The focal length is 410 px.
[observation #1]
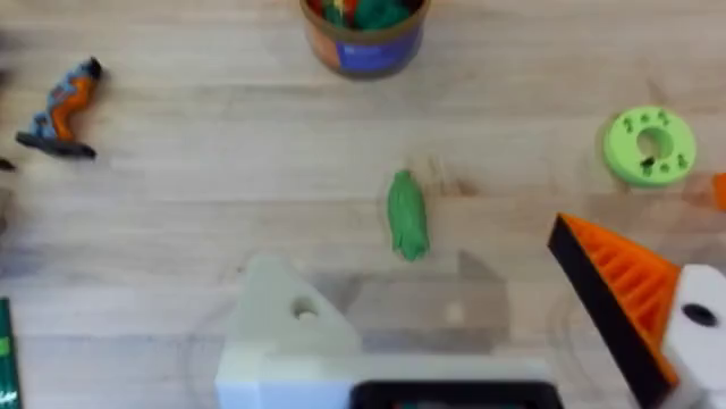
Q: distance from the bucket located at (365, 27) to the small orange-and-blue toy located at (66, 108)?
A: The actual distance between the bucket located at (365, 27) and the small orange-and-blue toy located at (66, 108) is close to 335 mm.
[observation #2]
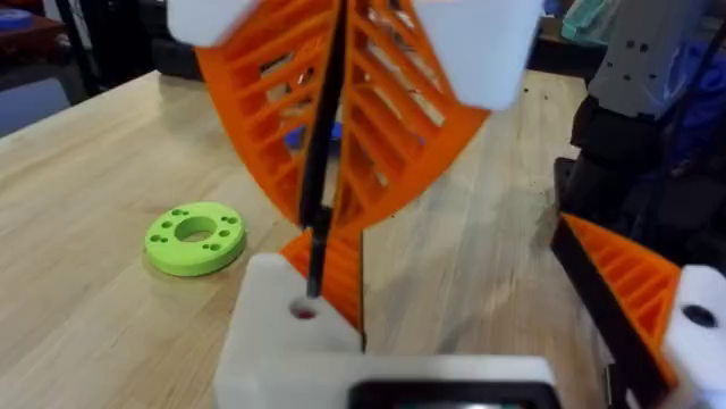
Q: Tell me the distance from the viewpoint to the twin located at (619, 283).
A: The camera is separated from the twin located at (619, 283) by 185 mm.
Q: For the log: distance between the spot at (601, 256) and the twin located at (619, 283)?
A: The 3D distance between the spot at (601, 256) and the twin located at (619, 283) comes to 16 mm.
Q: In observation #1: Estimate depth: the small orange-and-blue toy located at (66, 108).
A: The small orange-and-blue toy located at (66, 108) appears at a camera distance of 449 mm.
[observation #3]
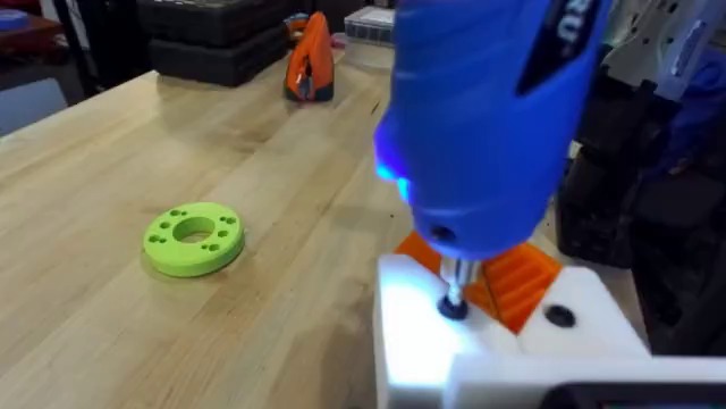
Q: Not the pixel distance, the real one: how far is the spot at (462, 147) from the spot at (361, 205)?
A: The estimated distance from the spot at (361, 205) to the spot at (462, 147) is 377 mm.
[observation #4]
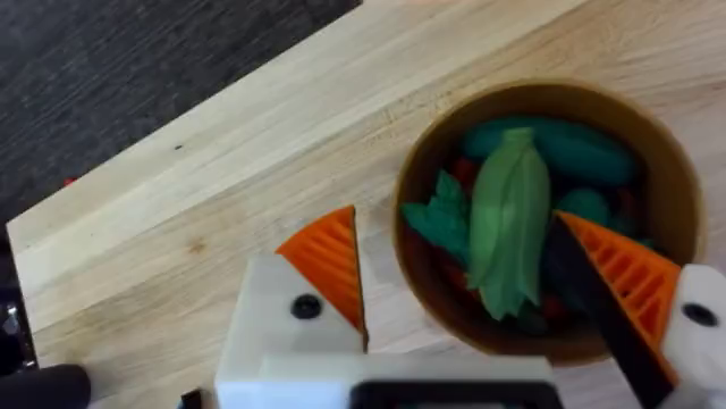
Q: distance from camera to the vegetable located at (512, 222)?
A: The distance between the lens and the vegetable located at (512, 222) is 184 mm.
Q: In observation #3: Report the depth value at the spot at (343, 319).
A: The range from the camera to the spot at (343, 319) is 343 mm.
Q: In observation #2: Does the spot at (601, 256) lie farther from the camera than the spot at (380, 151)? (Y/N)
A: Y.
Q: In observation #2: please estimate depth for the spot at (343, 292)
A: From the lens, the spot at (343, 292) is about 155 mm away.
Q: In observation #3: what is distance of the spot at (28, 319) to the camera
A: The distance between the camera and the spot at (28, 319) comes out to 325 mm.
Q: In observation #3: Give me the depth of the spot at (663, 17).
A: The estimated depth of the spot at (663, 17) from the camera is 346 mm.
